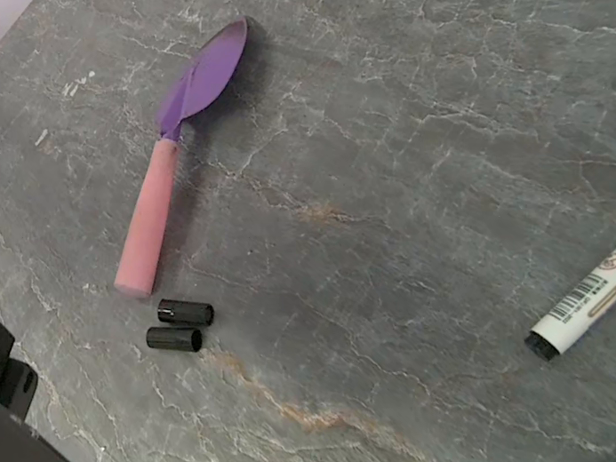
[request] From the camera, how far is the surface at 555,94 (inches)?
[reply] The depth is 14.1 inches.
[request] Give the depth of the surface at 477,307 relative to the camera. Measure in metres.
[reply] That's 0.327 metres.
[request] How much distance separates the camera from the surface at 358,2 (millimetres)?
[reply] Somewhere near 422 millimetres.
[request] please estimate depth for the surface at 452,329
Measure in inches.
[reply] About 12.9 inches.
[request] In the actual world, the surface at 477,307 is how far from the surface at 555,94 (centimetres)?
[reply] Straight line: 10.9 centimetres.
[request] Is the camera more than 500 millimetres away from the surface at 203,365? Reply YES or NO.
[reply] NO
